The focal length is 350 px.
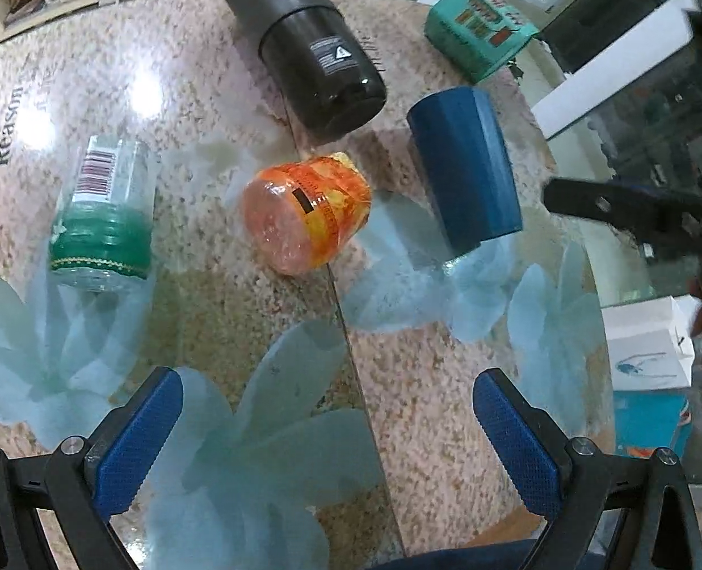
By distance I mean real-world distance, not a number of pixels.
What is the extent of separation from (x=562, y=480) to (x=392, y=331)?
7.78 inches

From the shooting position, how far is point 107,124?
20.2 centimetres

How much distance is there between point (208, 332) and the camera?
0.210m

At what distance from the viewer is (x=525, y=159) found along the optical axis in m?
0.351

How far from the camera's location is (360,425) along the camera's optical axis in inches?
9.19

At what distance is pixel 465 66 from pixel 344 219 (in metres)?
0.288

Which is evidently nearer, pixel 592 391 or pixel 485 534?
pixel 485 534

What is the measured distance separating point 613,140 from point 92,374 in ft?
8.164

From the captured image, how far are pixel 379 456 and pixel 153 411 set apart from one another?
18.9 cm

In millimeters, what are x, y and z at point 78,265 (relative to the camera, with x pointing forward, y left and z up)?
(133, 134, 8)

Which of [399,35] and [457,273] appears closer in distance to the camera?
[457,273]

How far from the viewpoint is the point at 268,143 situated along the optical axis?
0.809ft

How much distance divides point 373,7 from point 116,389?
1.523 feet

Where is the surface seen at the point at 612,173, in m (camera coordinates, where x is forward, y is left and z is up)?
(1.723, -1.734, 0.706)

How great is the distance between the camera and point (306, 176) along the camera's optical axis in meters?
0.179

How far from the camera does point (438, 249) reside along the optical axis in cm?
28.2

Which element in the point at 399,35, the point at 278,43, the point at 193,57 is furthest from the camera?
the point at 399,35

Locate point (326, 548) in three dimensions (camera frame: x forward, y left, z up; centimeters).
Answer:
(20.7, 1.6, -20.0)

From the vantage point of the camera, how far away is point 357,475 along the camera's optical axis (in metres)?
0.226

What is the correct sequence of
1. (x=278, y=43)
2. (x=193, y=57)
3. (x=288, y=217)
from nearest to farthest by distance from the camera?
1. (x=288, y=217)
2. (x=278, y=43)
3. (x=193, y=57)

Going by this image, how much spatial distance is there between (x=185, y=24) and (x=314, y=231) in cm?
27.0

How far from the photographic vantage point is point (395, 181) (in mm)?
279

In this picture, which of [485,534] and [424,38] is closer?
[485,534]
